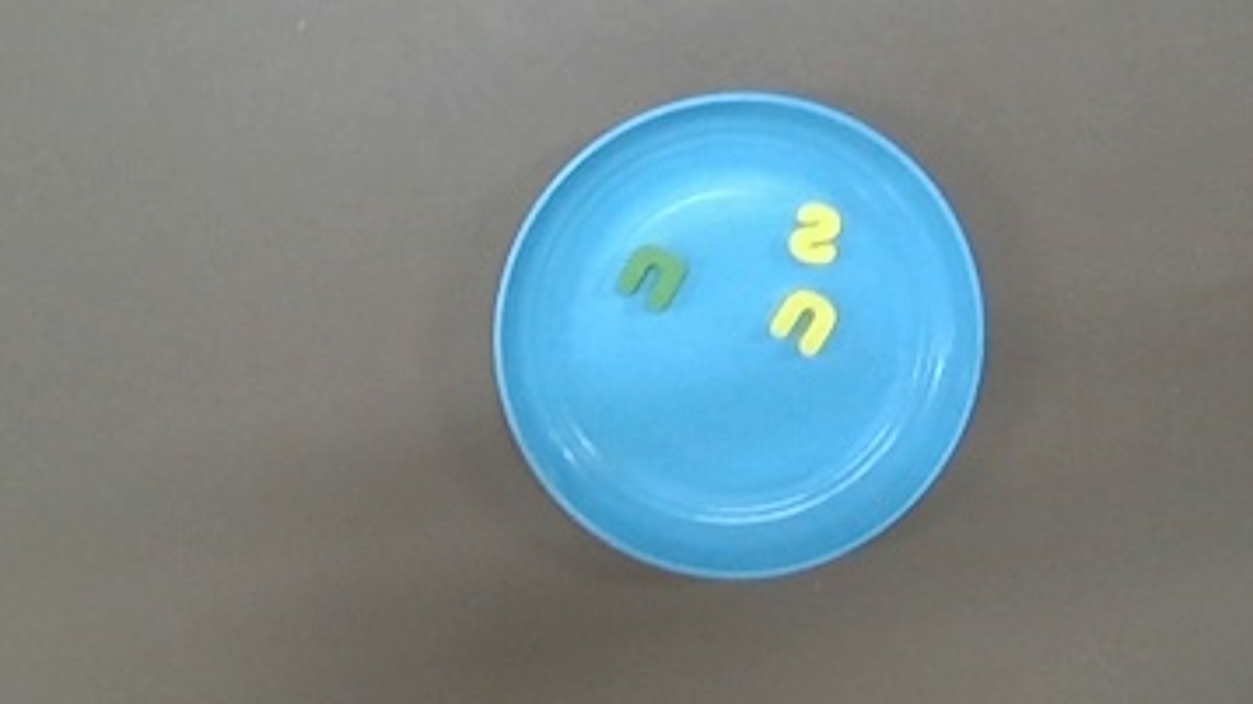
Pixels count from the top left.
Query: Planning a pinch grasp on the blue plate at (740, 306): how wide is it (inches)? Digits only.
Result: 8
Query: Estimate how far from the lens the blue plate at (740, 306) is. [inches] Digits only.
Result: 22
